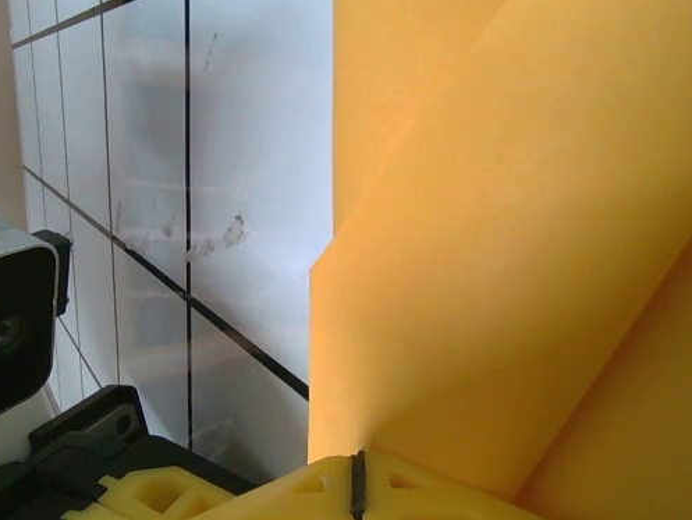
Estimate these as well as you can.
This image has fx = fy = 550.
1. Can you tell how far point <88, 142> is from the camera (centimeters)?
28.6 centimeters.
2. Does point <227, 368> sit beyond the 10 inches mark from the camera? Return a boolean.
False
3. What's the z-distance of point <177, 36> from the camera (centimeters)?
17.3 centimeters.
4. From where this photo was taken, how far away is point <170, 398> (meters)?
0.216 meters.
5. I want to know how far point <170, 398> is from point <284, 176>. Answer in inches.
5.0 inches.
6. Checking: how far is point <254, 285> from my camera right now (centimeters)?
14.7 centimeters.
